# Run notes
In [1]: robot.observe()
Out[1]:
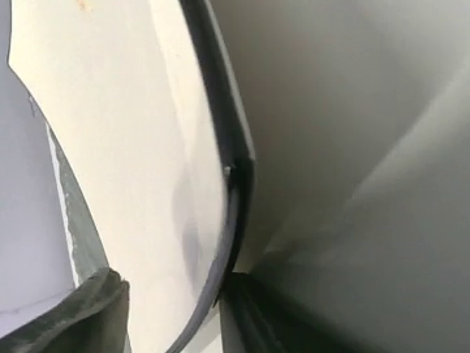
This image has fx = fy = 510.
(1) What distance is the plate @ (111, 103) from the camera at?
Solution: 16.2 centimeters.
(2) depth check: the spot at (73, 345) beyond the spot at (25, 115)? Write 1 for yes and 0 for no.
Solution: 0
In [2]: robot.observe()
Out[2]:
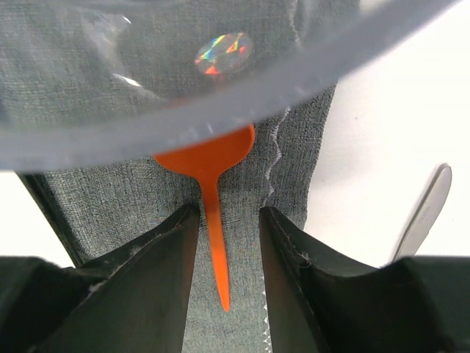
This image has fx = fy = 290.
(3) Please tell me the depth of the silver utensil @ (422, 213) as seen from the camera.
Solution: 17.8 centimeters.
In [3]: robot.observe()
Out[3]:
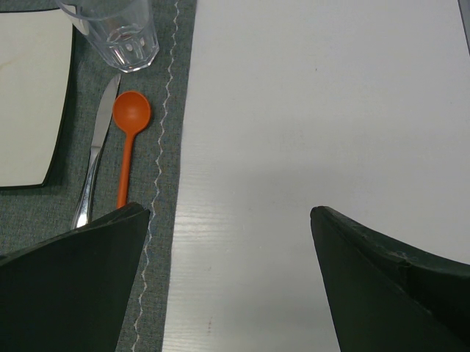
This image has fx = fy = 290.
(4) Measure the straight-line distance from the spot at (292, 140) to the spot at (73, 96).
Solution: 24.6 centimeters.
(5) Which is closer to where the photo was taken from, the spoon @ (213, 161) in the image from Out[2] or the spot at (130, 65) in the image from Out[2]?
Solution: The spot at (130, 65) in the image from Out[2].
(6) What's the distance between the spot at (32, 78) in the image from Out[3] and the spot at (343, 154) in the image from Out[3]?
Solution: 35.3 centimeters.
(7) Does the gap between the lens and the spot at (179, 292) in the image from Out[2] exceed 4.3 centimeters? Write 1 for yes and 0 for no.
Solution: 1
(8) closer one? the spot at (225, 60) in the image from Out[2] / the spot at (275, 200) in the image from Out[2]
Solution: The spot at (225, 60) in the image from Out[2].
